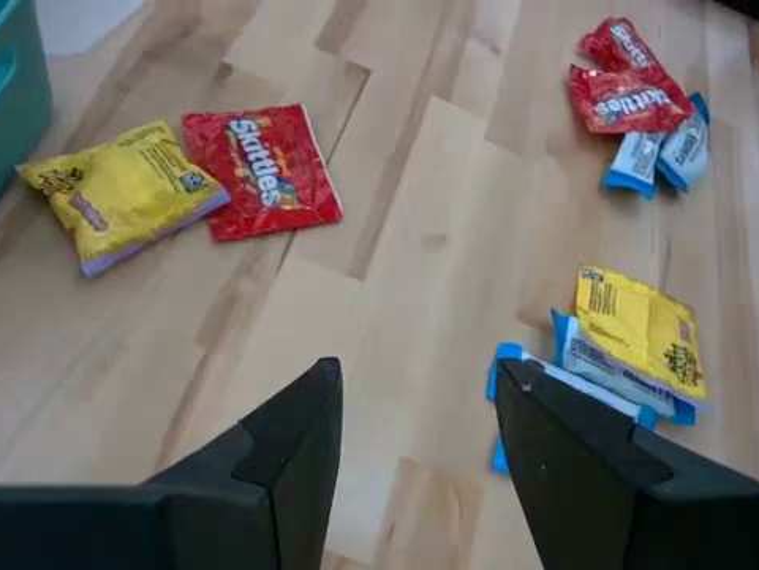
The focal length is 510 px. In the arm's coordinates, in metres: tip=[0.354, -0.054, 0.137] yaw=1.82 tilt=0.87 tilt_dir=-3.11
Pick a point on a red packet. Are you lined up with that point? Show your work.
Red packet: pixel (260, 167)
Going straight down, the gripper lands at: (317, 476)
Gap right in the image ≈ -0.044 m
Gap up in the image ≈ 0.160 m
Image right, in the arm's axes = (cos(yaw), sin(yaw)) = (cos(1.82), sin(1.82)) = (-0.247, 0.969)
Image up, in the arm's axes = (-sin(yaw), cos(yaw)) = (-0.969, -0.247)
Move = gap right · image right + gap up · image up = -0.044 · (-0.247, 0.969) + 0.160 · (-0.969, -0.247) = (-0.144, -0.082) m
Target = tip + move = (0.354, -0.054) + (-0.144, -0.082) = (0.210, -0.136) m
Distance to move = √((-0.144)² + (-0.082)²) = 0.166 m
Lined up (within 0.02 m)? 0.166 ≥ 0.02, so no
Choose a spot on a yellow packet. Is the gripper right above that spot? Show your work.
Yellow packet: pixel (117, 190)
Going straight down, the gripper lands at: (317, 476)
Gap right in the image ≈ -0.107 m
Gap up in the image ≈ 0.122 m
Image right, in the arm's axes = (cos(yaw), sin(yaw)) = (cos(1.82), sin(1.82)) = (-0.247, 0.969)
Image up, in the arm's axes = (-sin(yaw), cos(yaw)) = (-0.969, -0.247)
Move = gap right · image right + gap up · image up = -0.107 · (-0.247, 0.969) + 0.122 · (-0.969, -0.247) = (-0.092, -0.134) m
Target = tip + move = (0.354, -0.054) + (-0.092, -0.134) = (0.262, -0.188) m
Distance to move = √((-0.092)² + (-0.134)²) = 0.163 m
Lined up (within 0.02 m)? 0.163 ≥ 0.02, so no
